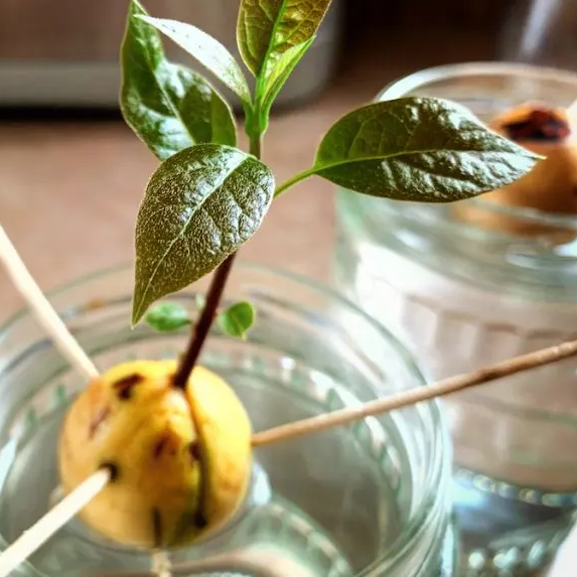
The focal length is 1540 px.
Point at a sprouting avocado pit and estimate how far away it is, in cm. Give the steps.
Position in the image: (157, 453)
Endpoints: (73, 404), (240, 502)
Size in the image = sqrt((240 - 73)^2 + (502 - 404)^2) = 194 px
Physical size ≈ 3.7 cm
Depth = focal length * physical size / size in the image = 1540 * 3.7 / 194 = 29.4 cm
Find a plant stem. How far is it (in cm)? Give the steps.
Position in the image: (209, 302)
Endpoints: (181, 389), (262, 137)
Size in the image = sqrt((262 - 181)^2 + (389 - 137)^2) = 265 px
Physical size ≈ 4.7 cm
Depth = focal length * physical size / size in the image = 1540 * 4.7 / 265 = 27.3 cm
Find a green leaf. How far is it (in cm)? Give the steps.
Position in the image: (419, 152)
Endpoints: (320, 146), (539, 158)
Size in the image = sqrt((539 - 320)^2 + (158 - 146)^2) = 219 px
Physical size ≈ 3.6 cm
Depth = focal length * physical size / size in the image = 1540 * 3.6 / 219 = 25.3 cm
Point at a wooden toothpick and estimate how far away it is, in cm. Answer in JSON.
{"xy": [444, 386], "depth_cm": 28.0}
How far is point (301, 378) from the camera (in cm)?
35.2
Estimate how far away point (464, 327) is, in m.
0.37
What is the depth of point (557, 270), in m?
0.35
